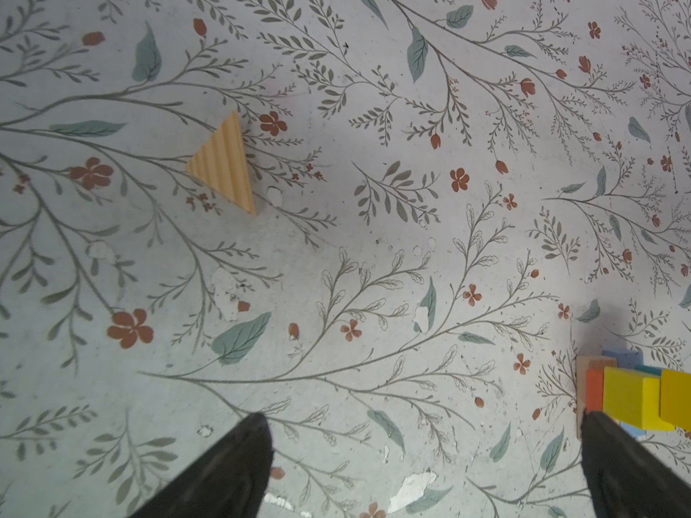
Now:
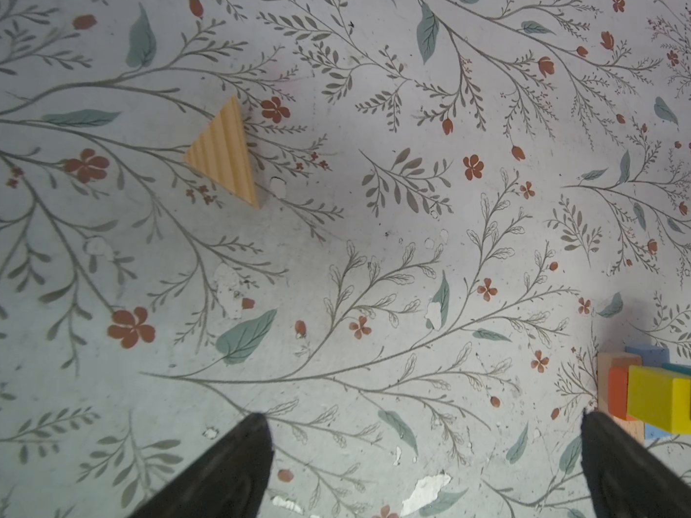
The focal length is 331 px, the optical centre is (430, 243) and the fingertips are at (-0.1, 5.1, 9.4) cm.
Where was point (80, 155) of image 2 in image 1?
[85, 163]
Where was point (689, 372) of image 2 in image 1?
[658, 372]
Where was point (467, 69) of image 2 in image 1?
[454, 88]
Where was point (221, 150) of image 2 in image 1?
[222, 160]
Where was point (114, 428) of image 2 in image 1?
[111, 426]
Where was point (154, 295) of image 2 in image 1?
[153, 297]
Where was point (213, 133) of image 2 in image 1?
[215, 144]
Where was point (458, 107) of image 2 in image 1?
[445, 123]
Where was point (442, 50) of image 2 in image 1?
[430, 70]
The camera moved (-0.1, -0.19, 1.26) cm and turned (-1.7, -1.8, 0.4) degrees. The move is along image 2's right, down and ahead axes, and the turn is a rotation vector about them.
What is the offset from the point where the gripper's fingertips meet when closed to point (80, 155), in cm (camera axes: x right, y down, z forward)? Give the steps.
Same point in image 1: (85, 163)
Lens distortion: small
Corrected for the turn = (85, 163) rotated by (1.7, 1.8, -0.4) degrees = (103, 158)
Disparity in x = 103 - 80 = 23 px
Pixels from centre = 103 - 430 = -327 px
Depth = (focal length * move right - pixels from centre * move ahead) / disparity = (331 * (-0.1) - (-327) * 1.26) / 23 = (-33.1 - (-412.02)) / 23 = 378.92 / 23 = 16.5 cm
Right of the camera ~ -17.5 cm
Down from the camera ~ -4.1 cm
From the fingertips = (right, down, depth) - fingertips = (-17.5, -4.1, 16.5) - (-0.1, 5.1, 9.4) = (-17.4, -9.2, 7.1) cm
Between the fingers? no
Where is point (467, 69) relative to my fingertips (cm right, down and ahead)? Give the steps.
Same point in image 1: (454, 88)
Lens distortion: small
Corrected for the turn = (454, 88) rotated by (1.7, 1.8, -0.4) degrees = (464, 75)
Disparity in y = 75 - 69 = 6 px, too small to triangulate
Depth by eye ~ 23.6 cm
Right of the camera ~ 2.7 cm
Down from the camera ~ -11.7 cm
From the fingertips = (right, down, depth) - fingertips = (2.7, -11.7, 23.6) - (-0.1, 5.1, 9.4) = (2.8, -16.8, 14.2) cm
Between the fingers? no
